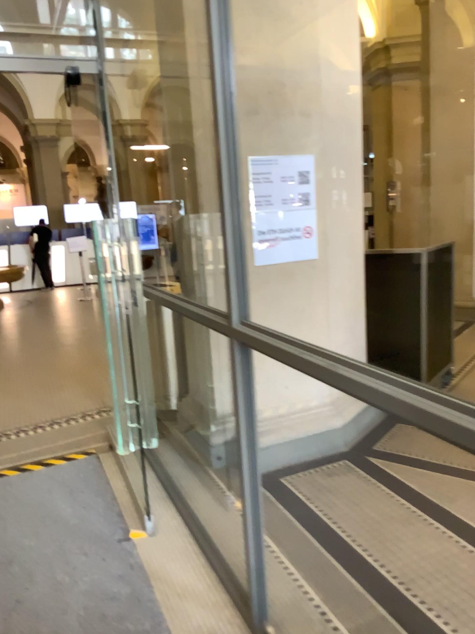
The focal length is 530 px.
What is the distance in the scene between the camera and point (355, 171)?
340cm

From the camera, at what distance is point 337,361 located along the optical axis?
1219 mm

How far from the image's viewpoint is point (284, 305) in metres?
3.22

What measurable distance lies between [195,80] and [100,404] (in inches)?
109

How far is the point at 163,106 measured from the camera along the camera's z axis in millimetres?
3202

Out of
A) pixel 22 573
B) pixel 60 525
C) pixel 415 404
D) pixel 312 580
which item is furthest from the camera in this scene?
pixel 60 525

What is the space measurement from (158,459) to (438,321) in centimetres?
235

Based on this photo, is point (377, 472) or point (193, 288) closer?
point (377, 472)

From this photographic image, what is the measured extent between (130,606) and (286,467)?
1357mm

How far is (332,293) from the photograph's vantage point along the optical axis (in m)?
3.37

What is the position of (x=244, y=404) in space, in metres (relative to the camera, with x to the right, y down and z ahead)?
(0.02, 0.29, 1.76)

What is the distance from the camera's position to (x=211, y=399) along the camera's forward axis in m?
3.56

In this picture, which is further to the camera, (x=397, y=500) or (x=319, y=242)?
(x=319, y=242)

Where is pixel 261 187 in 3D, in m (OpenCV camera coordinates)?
(0.14, -0.74, 3.04)

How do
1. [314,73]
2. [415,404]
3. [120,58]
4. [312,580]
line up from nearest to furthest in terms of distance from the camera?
[415,404] → [312,580] → [314,73] → [120,58]

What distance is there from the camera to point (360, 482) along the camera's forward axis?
3025 mm

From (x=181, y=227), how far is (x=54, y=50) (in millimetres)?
1259

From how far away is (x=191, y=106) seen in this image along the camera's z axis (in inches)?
119

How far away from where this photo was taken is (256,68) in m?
2.90

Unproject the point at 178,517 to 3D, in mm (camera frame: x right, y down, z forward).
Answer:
(-304, 1034, 2750)

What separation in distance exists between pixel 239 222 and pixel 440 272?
115 inches

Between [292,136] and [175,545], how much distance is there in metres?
2.26
